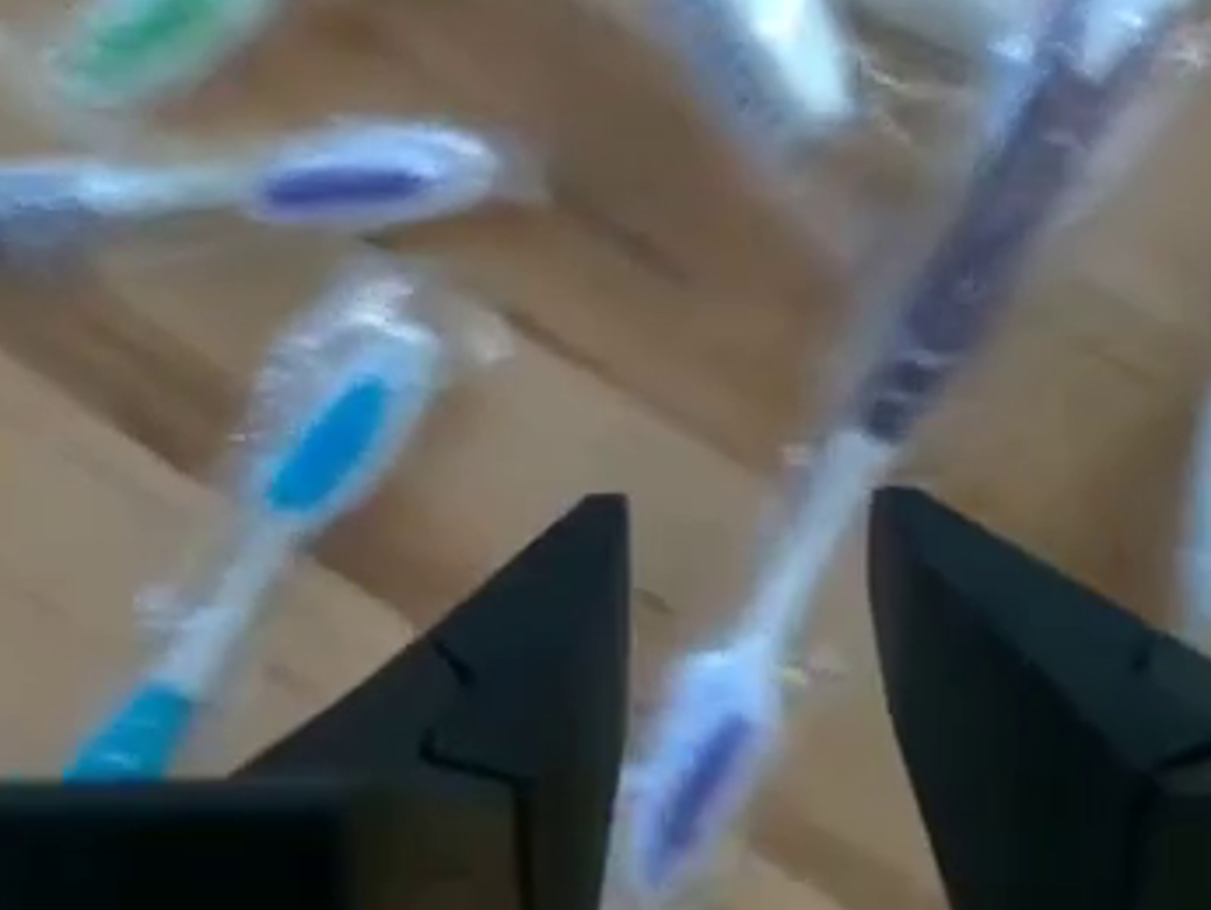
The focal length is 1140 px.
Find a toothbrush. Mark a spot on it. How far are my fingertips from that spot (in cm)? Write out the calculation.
Where the fingertips would meet: at (770, 526), depth ≈ 10.9 cm
Toothbrush: at (369, 176), depth ≈ 14.5 cm
Forward = object depth - fingertip depth = 14.5 - 10.9 = 3.6 cm
Right of the fingertips ≈ -4.8 cm
Down from the fingertips ≈ -3.9 cm
Straight-line distance = sqrt(forward^2 + right^2 + down^2) = sqrt(3.6^2 + (-4.8)^2 + (-3.9)^2) = 7.2 cm
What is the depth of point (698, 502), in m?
0.15
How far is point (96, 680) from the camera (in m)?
0.17
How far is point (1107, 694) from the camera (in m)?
0.07
